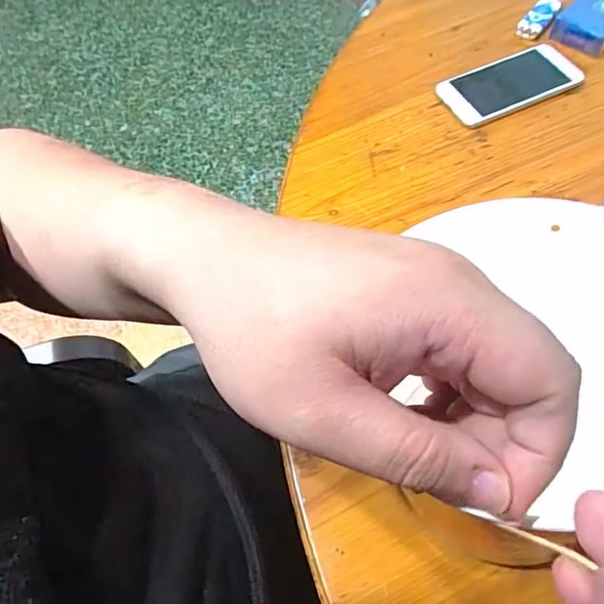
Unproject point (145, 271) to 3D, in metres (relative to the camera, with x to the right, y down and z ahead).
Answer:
(-0.056, -0.011, 0.180)

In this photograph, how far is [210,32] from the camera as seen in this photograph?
1889 mm

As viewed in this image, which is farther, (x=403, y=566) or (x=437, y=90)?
(x=437, y=90)

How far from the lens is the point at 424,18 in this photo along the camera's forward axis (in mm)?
547

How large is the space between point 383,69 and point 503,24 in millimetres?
151

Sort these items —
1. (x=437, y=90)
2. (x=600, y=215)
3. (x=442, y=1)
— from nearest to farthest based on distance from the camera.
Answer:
(x=600, y=215)
(x=437, y=90)
(x=442, y=1)

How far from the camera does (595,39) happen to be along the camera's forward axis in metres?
0.494

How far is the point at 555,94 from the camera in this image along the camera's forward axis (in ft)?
1.539

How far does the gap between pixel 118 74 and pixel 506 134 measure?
1.732m

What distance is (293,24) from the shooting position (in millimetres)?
1868

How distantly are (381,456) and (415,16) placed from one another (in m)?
0.554

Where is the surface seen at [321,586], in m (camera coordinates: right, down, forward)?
(0.012, 0.172, 0.288)

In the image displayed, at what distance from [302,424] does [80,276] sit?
150mm

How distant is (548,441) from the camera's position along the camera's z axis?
135 mm

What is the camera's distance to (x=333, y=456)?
14.1 centimetres

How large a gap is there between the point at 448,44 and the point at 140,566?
545 millimetres

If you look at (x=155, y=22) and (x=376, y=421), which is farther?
(x=155, y=22)

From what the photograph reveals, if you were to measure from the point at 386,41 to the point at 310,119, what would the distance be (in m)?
0.136

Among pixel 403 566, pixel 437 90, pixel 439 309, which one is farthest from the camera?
pixel 437 90

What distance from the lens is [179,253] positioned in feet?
0.565

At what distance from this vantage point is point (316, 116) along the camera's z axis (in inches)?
19.22

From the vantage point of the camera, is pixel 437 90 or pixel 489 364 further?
pixel 437 90

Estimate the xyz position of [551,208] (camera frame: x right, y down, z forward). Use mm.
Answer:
(128, -47, 249)
